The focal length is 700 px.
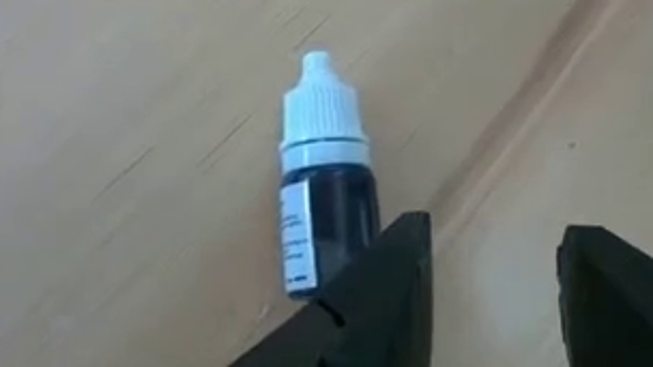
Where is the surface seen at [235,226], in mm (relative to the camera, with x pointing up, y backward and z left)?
(-8, -147, 18)

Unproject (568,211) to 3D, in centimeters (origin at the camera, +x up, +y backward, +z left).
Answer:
(-0.6, -15.0, -5.4)

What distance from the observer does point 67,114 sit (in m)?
0.15

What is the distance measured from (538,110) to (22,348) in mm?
115

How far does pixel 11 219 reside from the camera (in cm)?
14.7

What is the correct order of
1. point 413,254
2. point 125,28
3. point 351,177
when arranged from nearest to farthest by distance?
1. point 413,254
2. point 351,177
3. point 125,28

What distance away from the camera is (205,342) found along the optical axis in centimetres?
14.3

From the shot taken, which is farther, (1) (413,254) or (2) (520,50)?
(2) (520,50)

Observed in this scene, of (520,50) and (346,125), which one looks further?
(520,50)

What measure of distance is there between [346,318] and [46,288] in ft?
0.29

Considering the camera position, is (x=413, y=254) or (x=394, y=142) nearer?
(x=413, y=254)

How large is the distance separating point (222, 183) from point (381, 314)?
0.266ft

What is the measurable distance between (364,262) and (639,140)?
0.314ft

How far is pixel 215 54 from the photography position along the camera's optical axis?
0.507 ft

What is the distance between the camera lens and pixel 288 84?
153 mm

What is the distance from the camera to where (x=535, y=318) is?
145mm

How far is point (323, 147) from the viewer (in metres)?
0.14

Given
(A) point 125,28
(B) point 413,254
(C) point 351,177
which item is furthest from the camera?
(A) point 125,28

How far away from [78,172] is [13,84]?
0.91 inches

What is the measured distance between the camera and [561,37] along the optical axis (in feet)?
0.52

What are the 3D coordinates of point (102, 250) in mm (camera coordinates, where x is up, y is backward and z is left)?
(-13, -146, 43)

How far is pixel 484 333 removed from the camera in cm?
14.4

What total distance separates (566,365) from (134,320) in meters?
0.09
